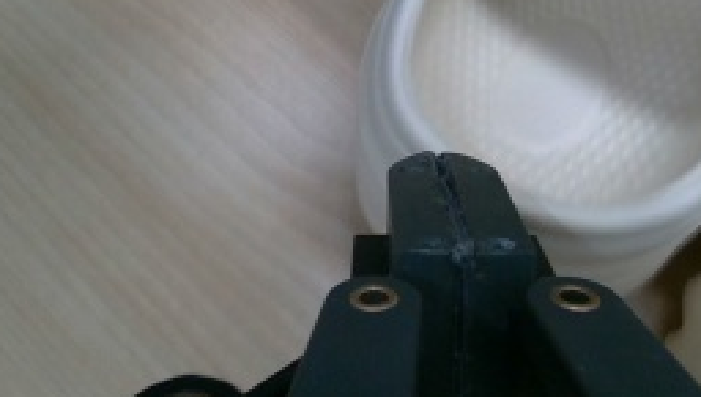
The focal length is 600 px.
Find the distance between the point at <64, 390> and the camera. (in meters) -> 0.154 metres
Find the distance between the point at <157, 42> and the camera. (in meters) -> 0.200 metres
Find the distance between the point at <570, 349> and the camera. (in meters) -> 0.063 metres
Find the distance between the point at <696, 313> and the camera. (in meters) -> 0.150 metres
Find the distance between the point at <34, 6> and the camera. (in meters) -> 0.210 metres
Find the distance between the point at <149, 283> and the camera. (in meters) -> 0.165 metres
